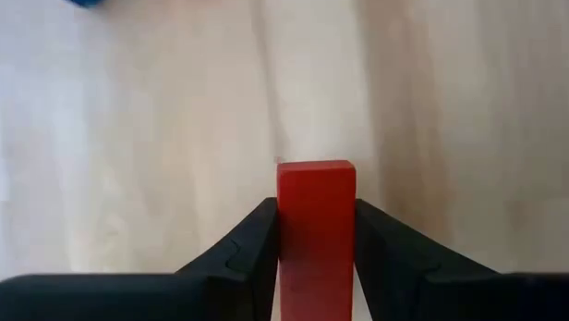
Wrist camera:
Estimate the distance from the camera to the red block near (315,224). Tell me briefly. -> 95 mm from the camera.
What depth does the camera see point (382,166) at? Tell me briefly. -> I'd estimate 131 mm.
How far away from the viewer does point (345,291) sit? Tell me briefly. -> 100 mm or so.
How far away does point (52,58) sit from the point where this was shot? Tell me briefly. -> 181 mm from the camera.
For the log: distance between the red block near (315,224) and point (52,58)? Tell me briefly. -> Around 193 mm.
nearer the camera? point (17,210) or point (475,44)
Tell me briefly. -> That would be point (475,44).
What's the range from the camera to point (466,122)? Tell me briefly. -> Looks like 122 mm.
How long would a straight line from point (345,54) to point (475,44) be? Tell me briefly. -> Approximately 52 mm.
